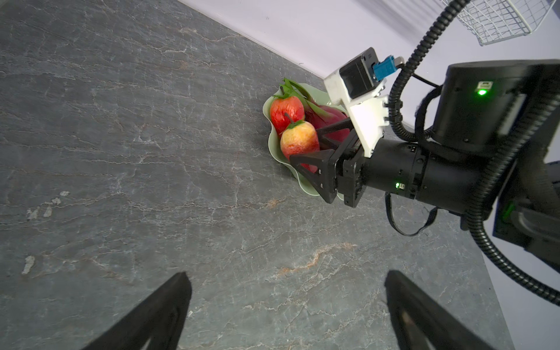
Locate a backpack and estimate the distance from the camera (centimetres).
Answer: I can't find the backpack in this picture.
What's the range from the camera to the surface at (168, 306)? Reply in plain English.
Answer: I'd estimate 8 cm.
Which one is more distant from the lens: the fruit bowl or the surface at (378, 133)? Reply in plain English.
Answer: It's the fruit bowl.
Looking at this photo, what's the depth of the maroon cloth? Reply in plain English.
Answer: This image doesn't seem to have a maroon cloth in it.
